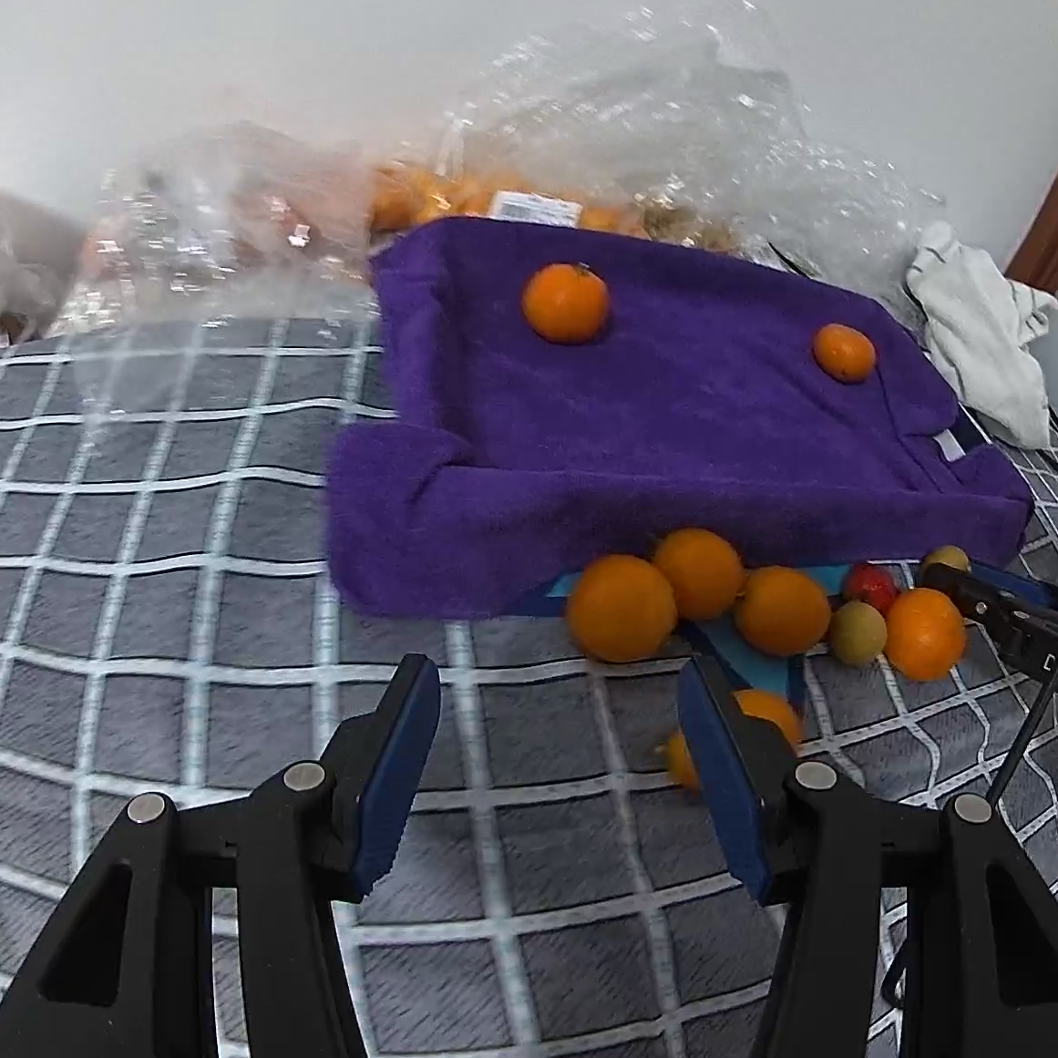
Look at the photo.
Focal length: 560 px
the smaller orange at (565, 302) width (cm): 4.3
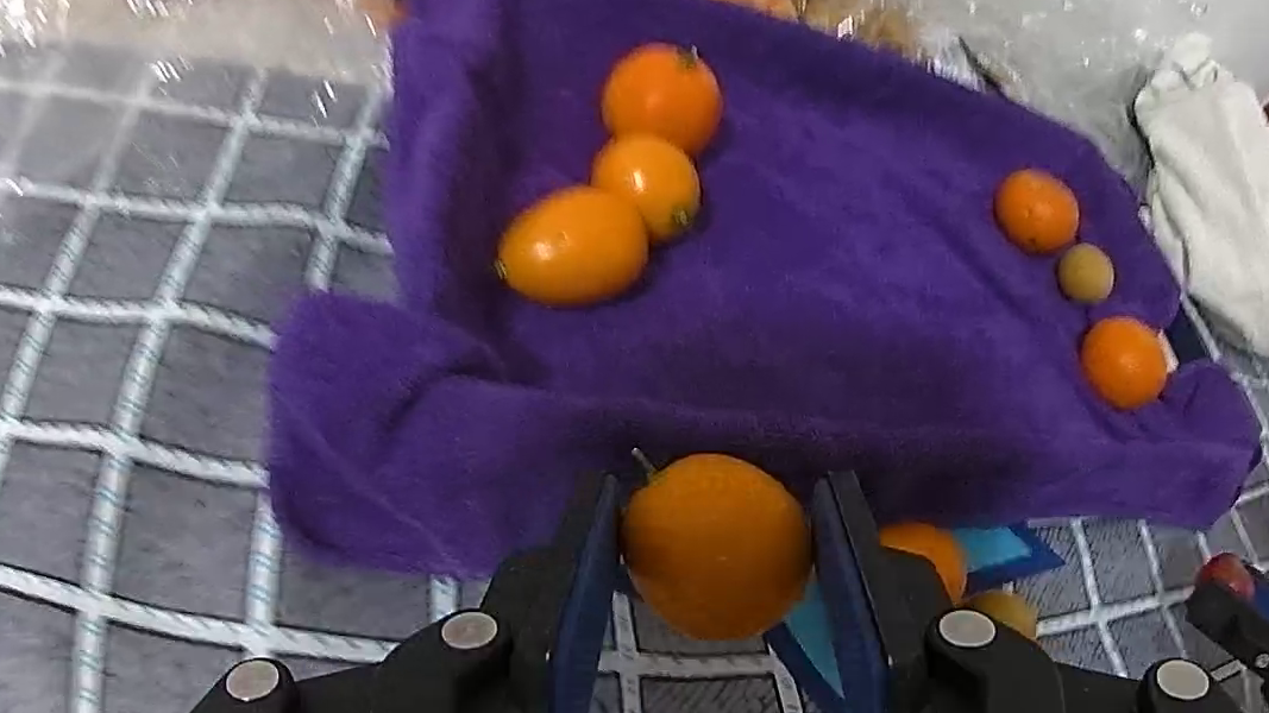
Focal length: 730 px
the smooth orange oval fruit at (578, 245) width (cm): 4.1
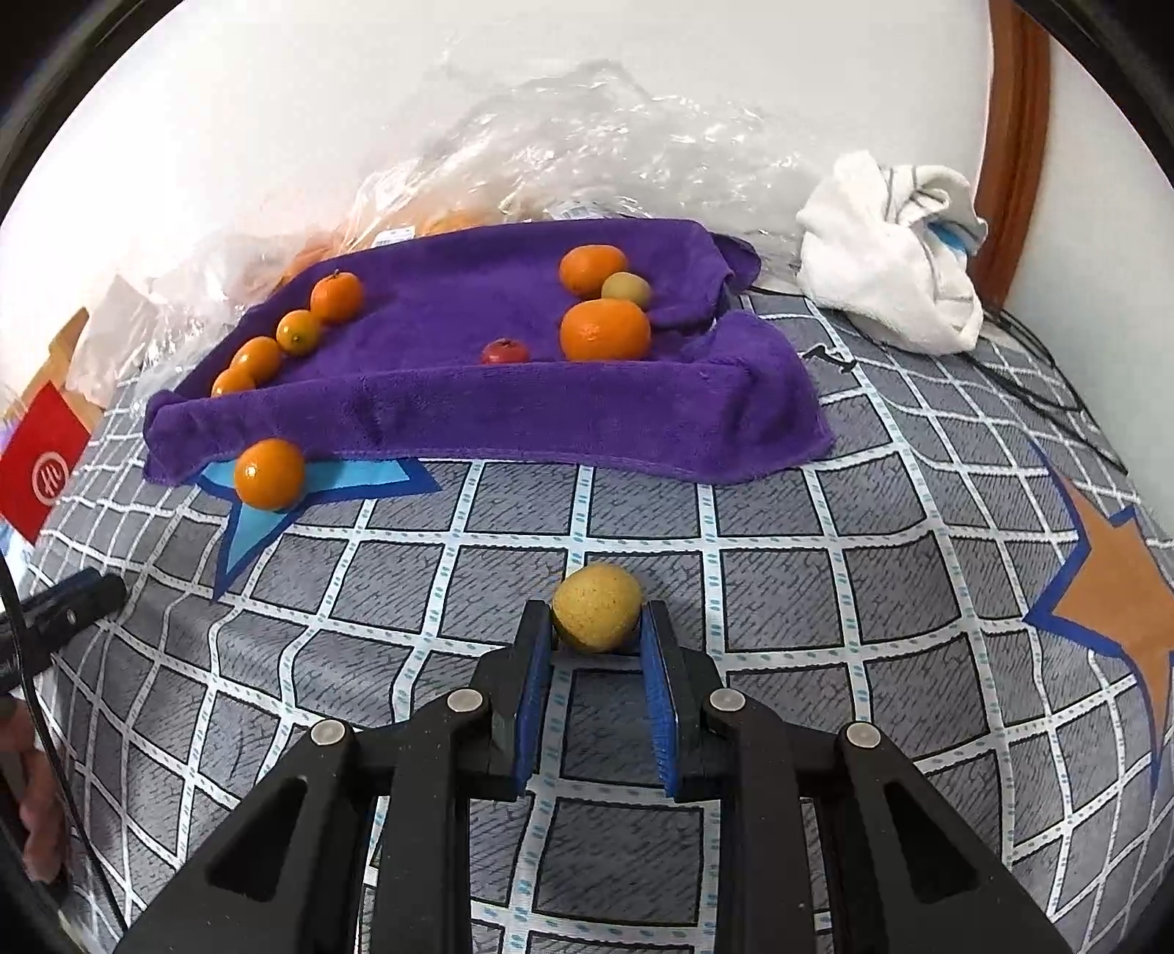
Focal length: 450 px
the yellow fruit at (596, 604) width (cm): 2.4
